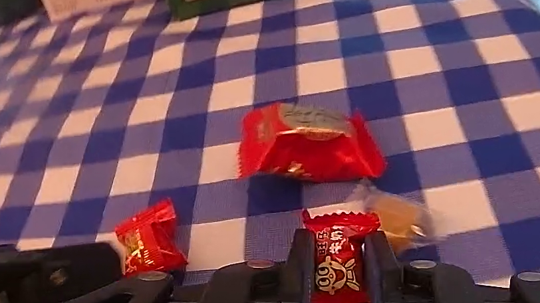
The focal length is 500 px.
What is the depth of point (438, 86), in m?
0.280
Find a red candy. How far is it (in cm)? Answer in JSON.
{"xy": [300, 141], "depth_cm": 22.6}
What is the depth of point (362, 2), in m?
0.366
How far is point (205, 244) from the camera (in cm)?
22.1
